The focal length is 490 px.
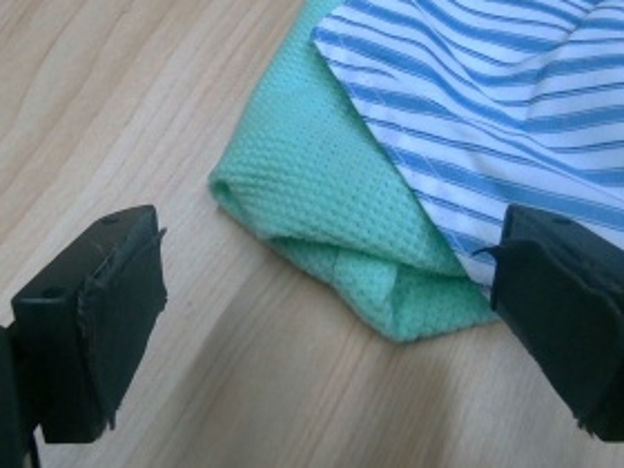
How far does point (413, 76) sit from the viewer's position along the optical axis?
12.0 centimetres

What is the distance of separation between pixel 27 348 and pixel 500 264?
3.21 inches

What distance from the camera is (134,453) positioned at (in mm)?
106

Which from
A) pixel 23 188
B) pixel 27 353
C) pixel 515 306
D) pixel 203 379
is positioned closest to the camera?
pixel 27 353

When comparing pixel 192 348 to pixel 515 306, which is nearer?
pixel 515 306

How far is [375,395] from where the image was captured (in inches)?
4.52

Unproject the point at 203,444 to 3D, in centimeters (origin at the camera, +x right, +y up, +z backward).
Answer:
(-2.5, -4.8, -10.8)

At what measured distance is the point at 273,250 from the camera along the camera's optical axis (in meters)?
0.13

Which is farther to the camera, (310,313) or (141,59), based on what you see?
(141,59)

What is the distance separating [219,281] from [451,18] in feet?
0.33

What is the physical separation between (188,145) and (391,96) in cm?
6.3

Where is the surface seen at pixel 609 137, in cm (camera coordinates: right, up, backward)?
(6.8, 2.2, -11.3)

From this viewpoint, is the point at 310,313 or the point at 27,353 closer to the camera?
the point at 27,353

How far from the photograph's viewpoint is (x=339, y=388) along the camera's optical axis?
4.52 inches

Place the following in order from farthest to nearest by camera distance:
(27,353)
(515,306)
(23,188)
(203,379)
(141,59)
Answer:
(141,59) > (23,188) > (203,379) > (515,306) > (27,353)

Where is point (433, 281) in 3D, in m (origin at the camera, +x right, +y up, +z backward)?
(0.028, -0.011, -0.114)

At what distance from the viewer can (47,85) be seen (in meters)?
0.15

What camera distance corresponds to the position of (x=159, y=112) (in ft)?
0.49

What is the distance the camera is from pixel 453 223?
10.0 centimetres

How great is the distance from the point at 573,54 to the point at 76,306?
13.2 cm

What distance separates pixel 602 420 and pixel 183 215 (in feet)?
0.34

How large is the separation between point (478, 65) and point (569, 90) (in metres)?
0.03

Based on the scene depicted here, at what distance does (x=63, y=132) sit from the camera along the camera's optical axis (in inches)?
5.67
